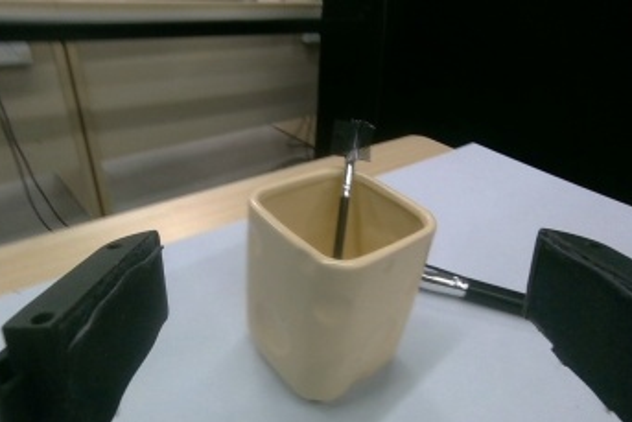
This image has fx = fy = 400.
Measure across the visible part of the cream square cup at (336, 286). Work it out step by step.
True size ≈ 9.5 cm
Edges: (247, 260), (409, 308)
Apparent size = √((409 - 247)² + (308 - 260)²) = 169 px
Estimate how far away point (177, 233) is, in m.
0.395
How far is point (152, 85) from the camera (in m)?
1.345
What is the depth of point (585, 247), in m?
0.081
